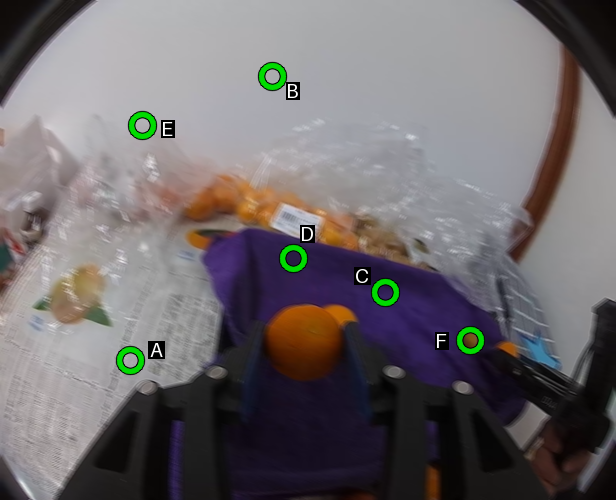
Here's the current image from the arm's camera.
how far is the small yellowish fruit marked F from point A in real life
34.0 cm
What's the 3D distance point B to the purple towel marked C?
34.5 cm
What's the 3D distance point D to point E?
34.4 cm
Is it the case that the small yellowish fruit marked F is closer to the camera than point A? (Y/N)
N
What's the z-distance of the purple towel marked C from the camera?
26.6 cm
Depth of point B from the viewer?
26.5 cm
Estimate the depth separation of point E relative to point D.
3.8 cm
